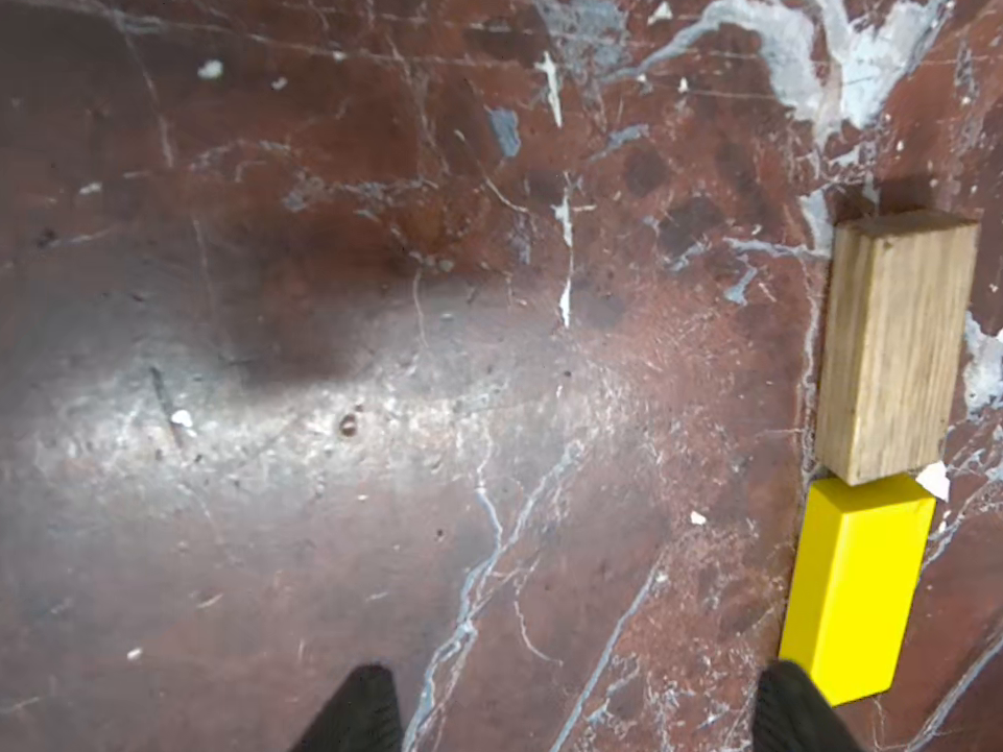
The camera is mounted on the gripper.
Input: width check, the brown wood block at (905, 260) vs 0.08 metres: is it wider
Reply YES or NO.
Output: NO.
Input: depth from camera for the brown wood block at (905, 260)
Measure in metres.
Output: 0.16
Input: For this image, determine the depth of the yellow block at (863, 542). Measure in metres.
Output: 0.18
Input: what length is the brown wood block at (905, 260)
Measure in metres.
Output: 0.06
